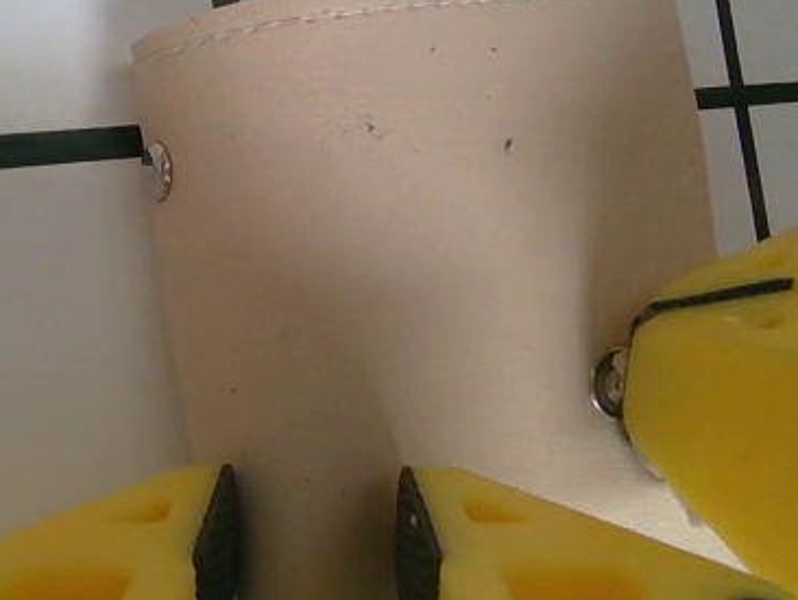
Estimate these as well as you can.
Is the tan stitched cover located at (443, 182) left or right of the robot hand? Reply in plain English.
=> Right, no doubt.
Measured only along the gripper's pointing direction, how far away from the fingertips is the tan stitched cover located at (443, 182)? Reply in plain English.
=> Roughly 19 mm ahead of the tips.
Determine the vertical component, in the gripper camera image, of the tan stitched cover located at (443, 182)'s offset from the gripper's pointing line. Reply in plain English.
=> You need 30 mm up.
